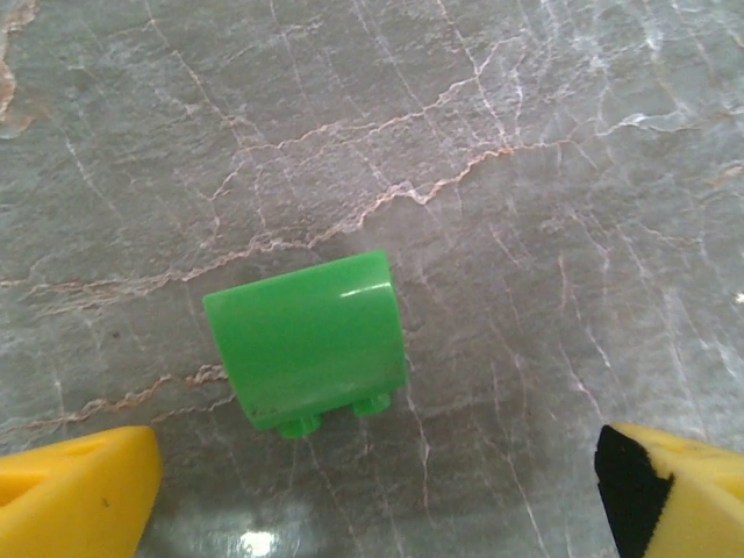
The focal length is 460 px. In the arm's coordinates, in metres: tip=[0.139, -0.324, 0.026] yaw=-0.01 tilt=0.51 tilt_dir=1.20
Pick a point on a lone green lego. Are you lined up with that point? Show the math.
Lone green lego: pixel (308, 342)
Where the gripper would land: (360, 427)
Gap right in the picture: about -0.013 m
Gap up in the picture: about 0.024 m
Picture right, in the arm's axes = (cos(yaw), sin(yaw)) = (cos(-0.01), sin(-0.01)) = (1.000, -0.010)
Picture up, in the arm's axes = (-sin(yaw), cos(yaw)) = (0.010, 1.000)
Move = gap right * picture right + gap up * picture up = -0.013 * (1.000, -0.010) + 0.024 * (0.010, 1.000) = (-0.013, 0.024) m
Target = tip + move = (0.139, -0.324) + (-0.013, 0.024) = (0.126, -0.300) m
Length of the move = sqrt((-0.013)^2 + 0.024^2) = 0.027 m
Lined up (within 0.02 m)? 0.027 >= 0.02, so no
